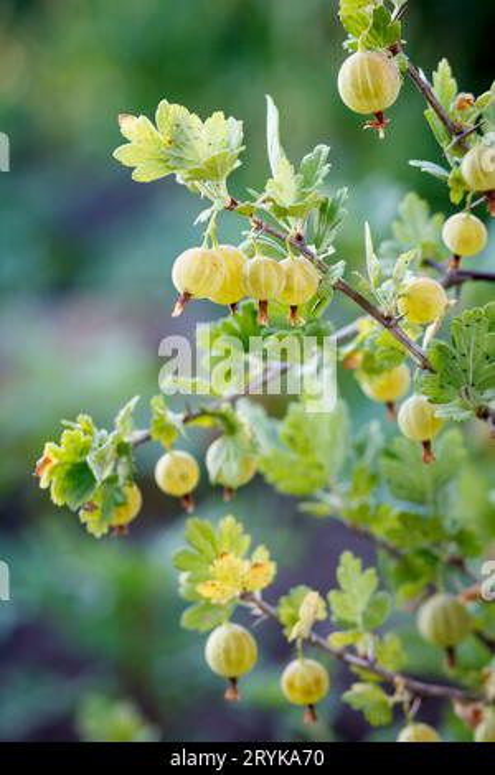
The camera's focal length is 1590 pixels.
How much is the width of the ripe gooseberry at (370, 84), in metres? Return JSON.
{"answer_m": 0.016}
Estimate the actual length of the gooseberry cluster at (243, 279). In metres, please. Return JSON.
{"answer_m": 0.036}
